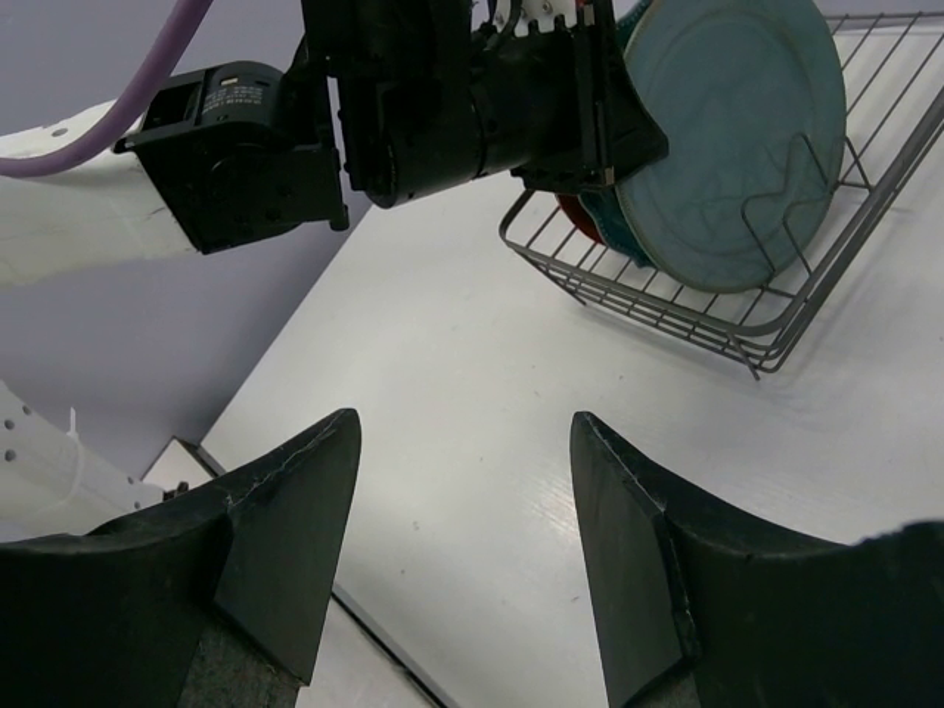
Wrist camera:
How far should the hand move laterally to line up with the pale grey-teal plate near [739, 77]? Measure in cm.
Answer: 18.0 cm to the right.
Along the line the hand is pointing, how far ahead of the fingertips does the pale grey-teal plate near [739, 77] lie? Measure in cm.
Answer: 32.1 cm.
